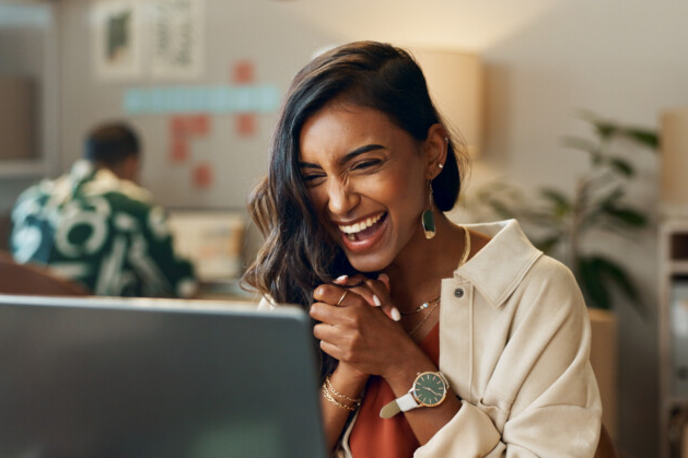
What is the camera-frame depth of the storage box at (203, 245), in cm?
365.6
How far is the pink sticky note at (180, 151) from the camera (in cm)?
393.4
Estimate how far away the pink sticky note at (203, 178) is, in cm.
390.2
